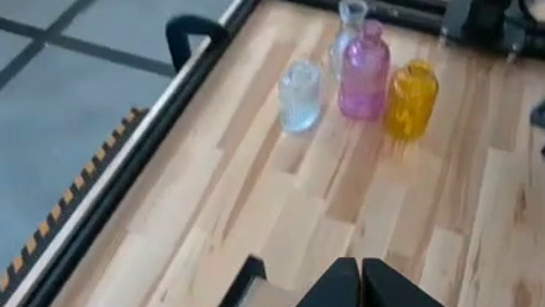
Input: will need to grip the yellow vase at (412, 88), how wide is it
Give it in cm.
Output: 5.5 centimeters
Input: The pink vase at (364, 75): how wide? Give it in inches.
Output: 2.3 inches
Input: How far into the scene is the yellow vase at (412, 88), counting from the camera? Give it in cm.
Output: 57.9 centimeters
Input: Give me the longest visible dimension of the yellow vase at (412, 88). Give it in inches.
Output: 4.0 inches
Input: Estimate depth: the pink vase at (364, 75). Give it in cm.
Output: 59.7 centimeters
